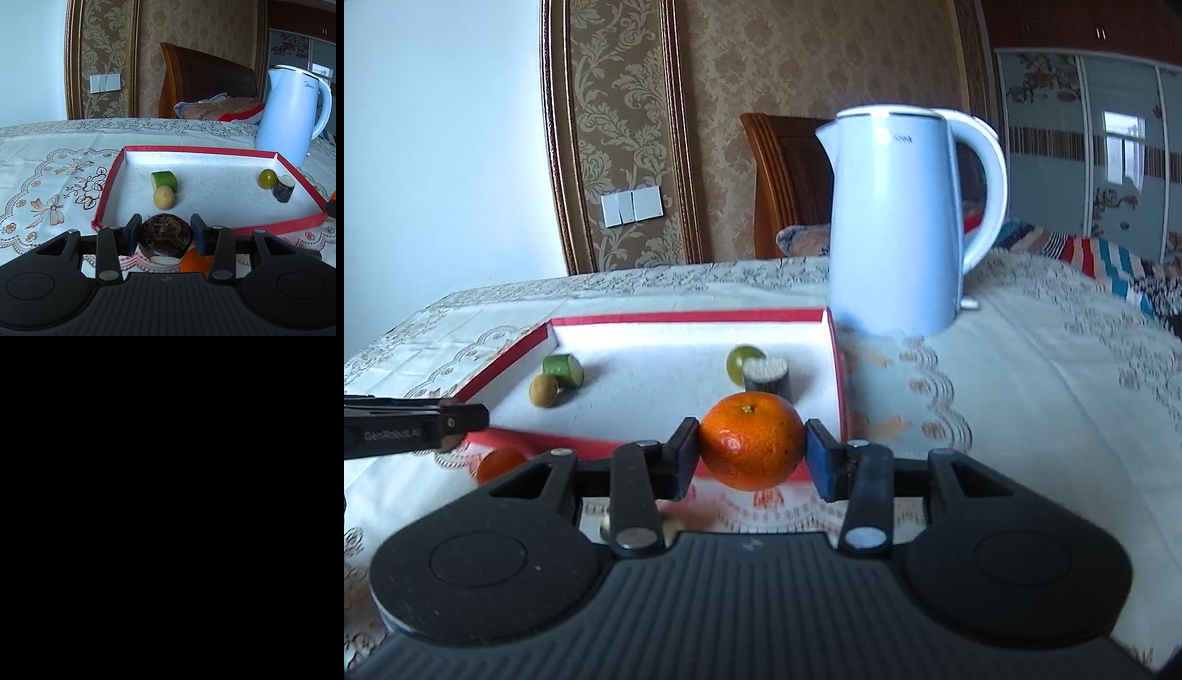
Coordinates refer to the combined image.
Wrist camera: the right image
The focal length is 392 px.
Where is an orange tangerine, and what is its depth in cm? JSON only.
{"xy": [753, 442], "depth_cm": 12.1}
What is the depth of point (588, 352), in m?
0.399
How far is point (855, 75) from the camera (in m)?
1.416
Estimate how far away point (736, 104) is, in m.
1.158
